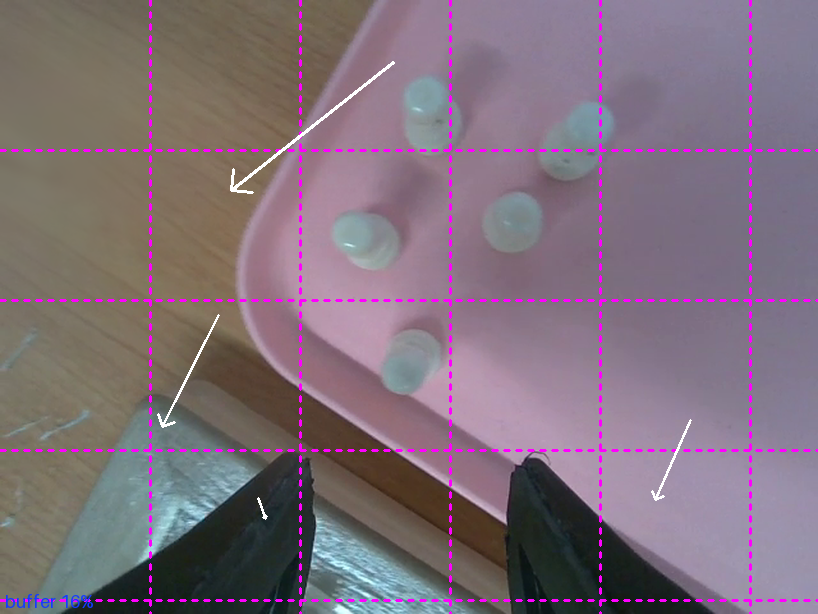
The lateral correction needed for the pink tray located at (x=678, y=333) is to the right.
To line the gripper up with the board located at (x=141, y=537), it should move 76 mm left and 45 mm down.
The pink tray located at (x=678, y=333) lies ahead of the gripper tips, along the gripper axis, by 50 mm.
